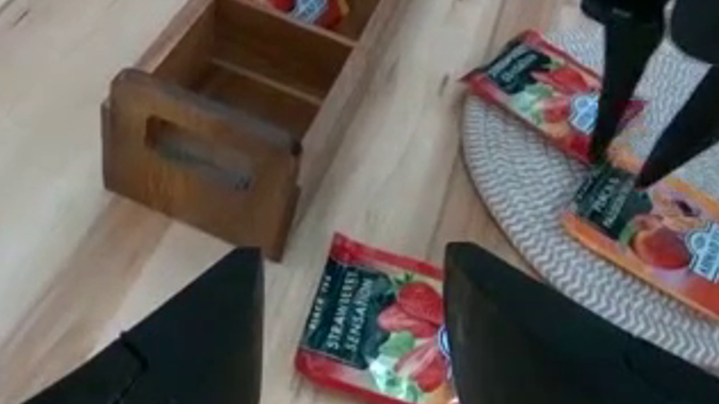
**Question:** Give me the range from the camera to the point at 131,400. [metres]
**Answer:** Approx. 0.062 m

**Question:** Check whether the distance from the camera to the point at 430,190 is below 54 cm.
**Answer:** Yes

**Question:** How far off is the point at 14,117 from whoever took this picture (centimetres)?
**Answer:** Approx. 30.1 cm

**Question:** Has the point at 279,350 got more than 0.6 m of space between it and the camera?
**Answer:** No

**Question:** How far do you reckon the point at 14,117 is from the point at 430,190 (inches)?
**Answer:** Approx. 7.2 in

